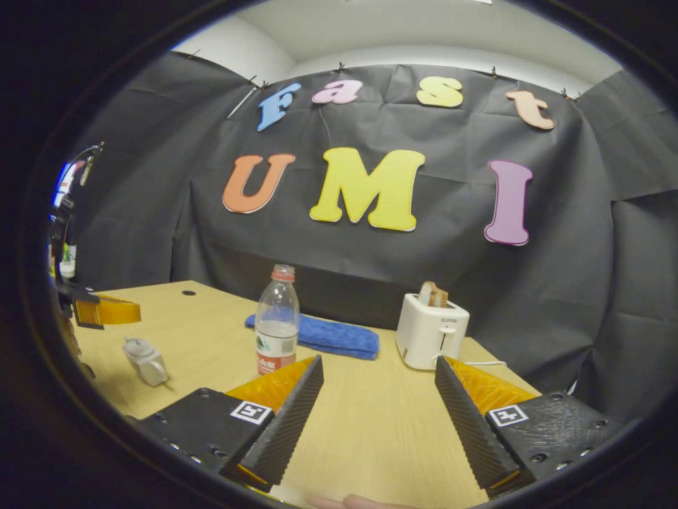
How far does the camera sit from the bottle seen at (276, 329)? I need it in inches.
10.7in.
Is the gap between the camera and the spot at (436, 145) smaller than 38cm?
Nope.
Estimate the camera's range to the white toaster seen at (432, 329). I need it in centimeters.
40.9cm.
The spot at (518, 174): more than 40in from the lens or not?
Nope.
